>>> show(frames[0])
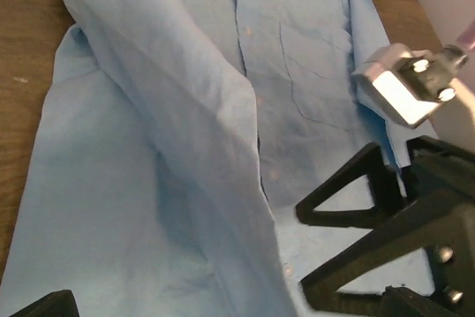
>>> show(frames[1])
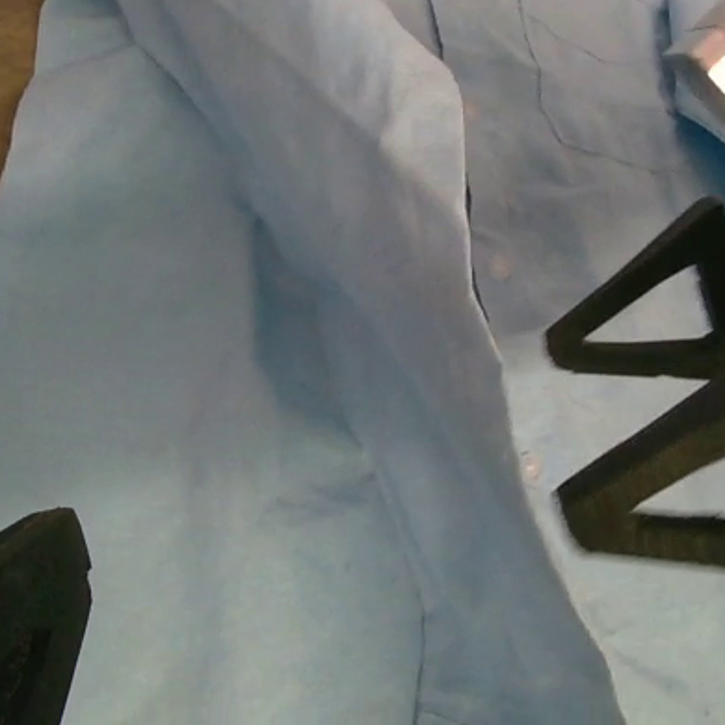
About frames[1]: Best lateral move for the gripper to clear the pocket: left.
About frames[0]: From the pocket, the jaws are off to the left as seen in the photo.
